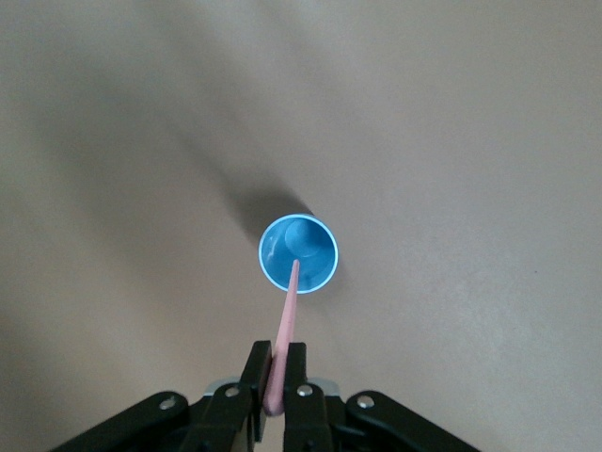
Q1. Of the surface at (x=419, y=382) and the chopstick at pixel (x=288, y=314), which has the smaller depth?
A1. The chopstick at pixel (x=288, y=314) is closest.

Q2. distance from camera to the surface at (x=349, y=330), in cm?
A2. About 46.7 cm.

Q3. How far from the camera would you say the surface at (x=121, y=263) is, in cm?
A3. 47.6 cm or so.

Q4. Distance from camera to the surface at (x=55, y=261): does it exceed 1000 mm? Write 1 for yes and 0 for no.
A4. 0

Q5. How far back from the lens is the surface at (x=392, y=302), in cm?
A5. Maybe 45.9 cm.

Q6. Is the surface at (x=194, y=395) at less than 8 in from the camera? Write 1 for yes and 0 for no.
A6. 0

